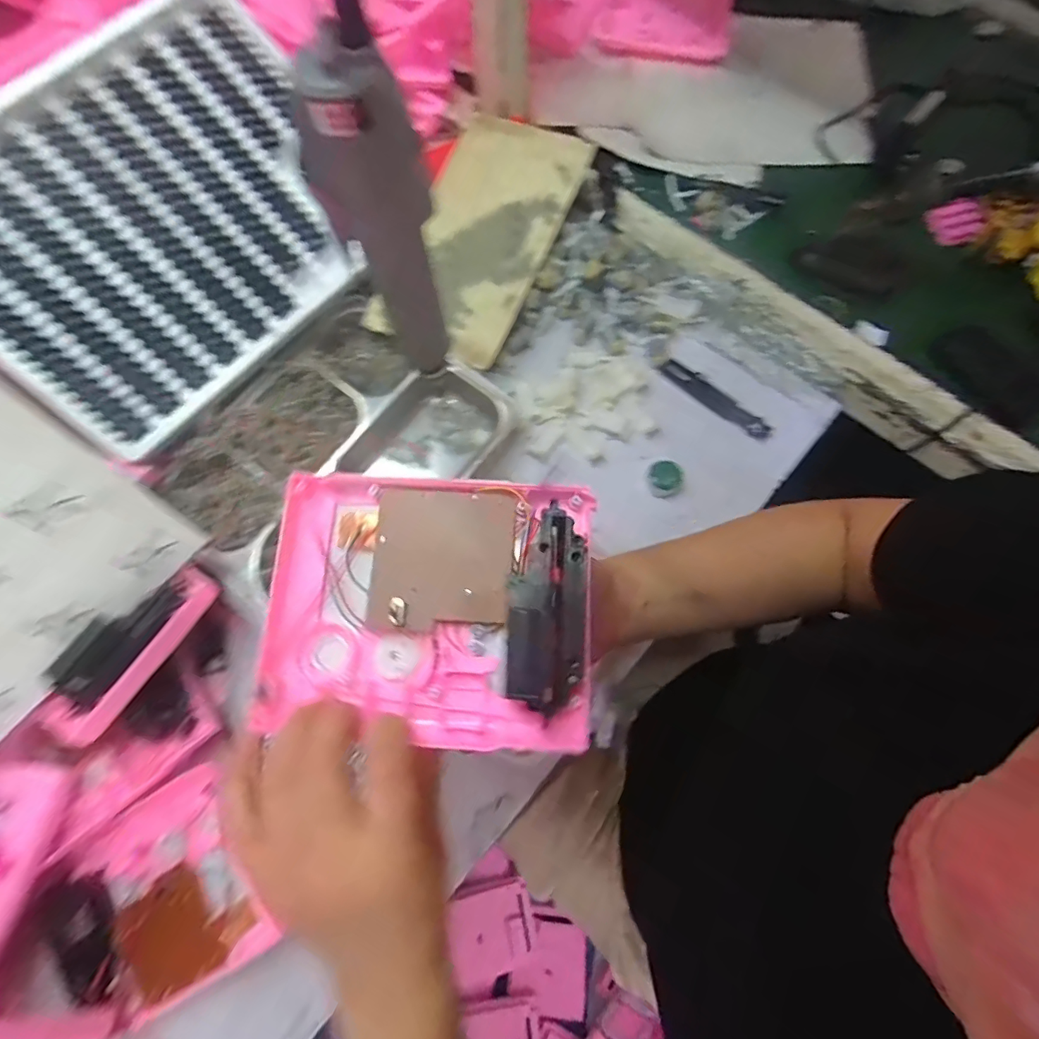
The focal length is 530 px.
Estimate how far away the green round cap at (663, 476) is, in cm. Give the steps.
Endpoints: (665, 459), (665, 498)
Physical span ~ 3.6 cm
Span in the image = 498 - 459 = 39 px
Distance = focal length * physical span / span in the image = 530 * 3.6 / 39 = 48.9 cm
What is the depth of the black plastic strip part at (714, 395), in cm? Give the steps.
Endpoints: (662, 362), (769, 437)
Physical span ~ 12.8 cm
Span in the image = sqrt((769 - 662)**2 + (437 - 362)**2) = 131 px
Distance = focal length * physical span / span in the image = 530 * 12.8 / 131 = 51.8 cm
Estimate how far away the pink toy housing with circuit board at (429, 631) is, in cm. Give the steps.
Endpoints: (266, 613), (588, 613)
Physical span ~ 16.1 cm
Span in the image = 588 - 266 = 322 px
Distance = focal length * physical span / span in the image = 530 * 16.1 / 322 = 26.5 cm
